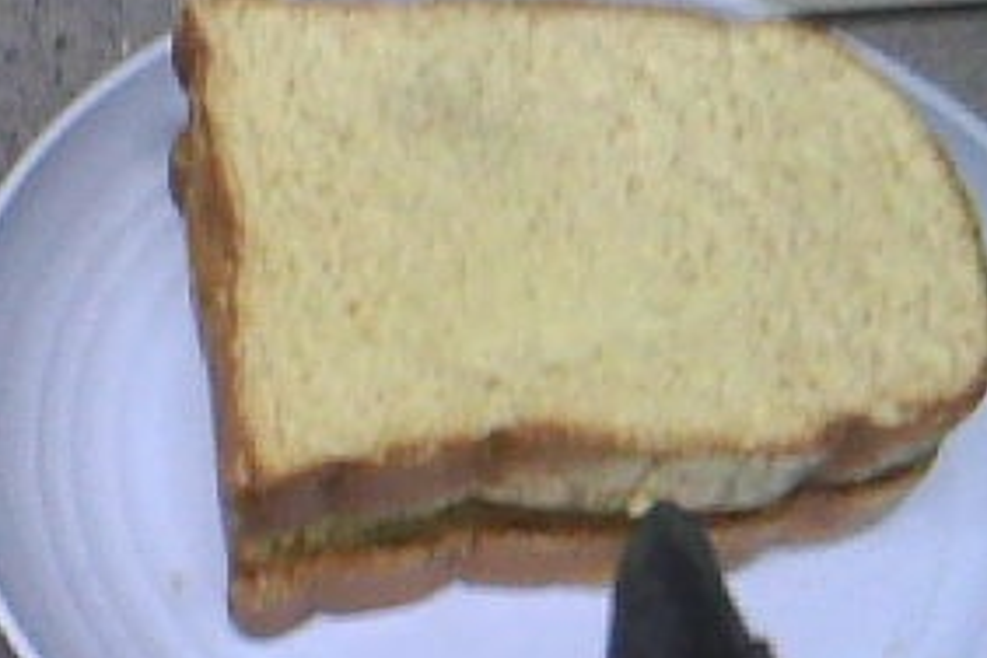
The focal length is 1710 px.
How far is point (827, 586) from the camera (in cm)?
32.1
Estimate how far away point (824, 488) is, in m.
0.31
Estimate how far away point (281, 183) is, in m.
0.30
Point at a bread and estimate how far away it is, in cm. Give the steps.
Pixel: (551, 264)
Opposite edges: (200, 316), (974, 212)
Span in the image = sqrt((974 - 200)**2 + (316 - 212)**2) = 781 px
Real span ~ 14.3 cm
Depth = focal length * real span / span in the image = 1710 * 14.3 / 781 = 31.3 cm
